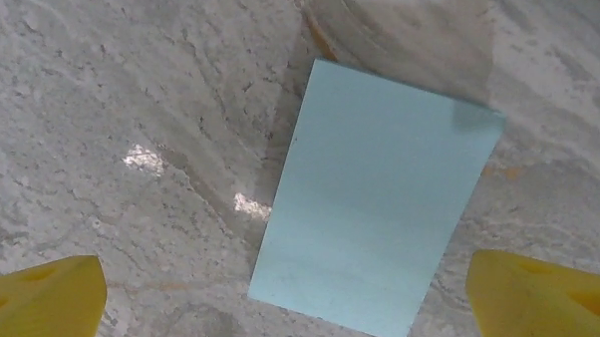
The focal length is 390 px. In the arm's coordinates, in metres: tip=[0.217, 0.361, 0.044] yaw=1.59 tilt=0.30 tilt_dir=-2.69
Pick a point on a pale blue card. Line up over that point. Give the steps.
Pale blue card: pixel (376, 199)
Where the gripper would land: (296, 230)
Gap right in the image ≈ 0.023 m
Gap up in the image ≈ 0.010 m
Image right, in the arm's axes = (cos(yaw), sin(yaw)) = (cos(1.59), sin(1.59)) = (-0.019, 1.000)
Image up, in the arm's axes = (-sin(yaw), cos(yaw)) = (-1.000, -0.019)
Move = gap right * image right + gap up * image up = 0.023 * (-0.019, 1.000) + 0.010 * (-1.000, -0.019) = (-0.010, 0.023) m
Goal = tip + move = (0.217, 0.361) + (-0.010, 0.023) = (0.207, 0.384) m
Distance to move = sqrt((-0.010)^2 + 0.023^2) = 0.025 m
Already lined up (within 0.02 m)? 0.025 >= 0.02, so no
